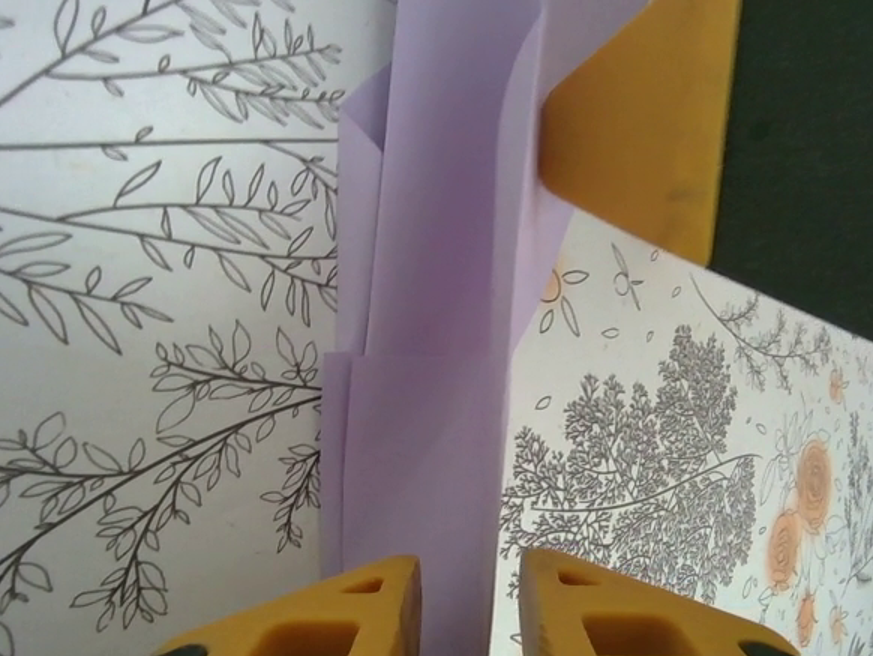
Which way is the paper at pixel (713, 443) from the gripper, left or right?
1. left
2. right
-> 2.
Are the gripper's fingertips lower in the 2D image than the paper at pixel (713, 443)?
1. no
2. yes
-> 2.
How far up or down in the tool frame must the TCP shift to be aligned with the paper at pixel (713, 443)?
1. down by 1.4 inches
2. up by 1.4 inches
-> 1.
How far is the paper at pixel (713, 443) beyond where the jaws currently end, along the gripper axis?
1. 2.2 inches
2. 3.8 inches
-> 2.
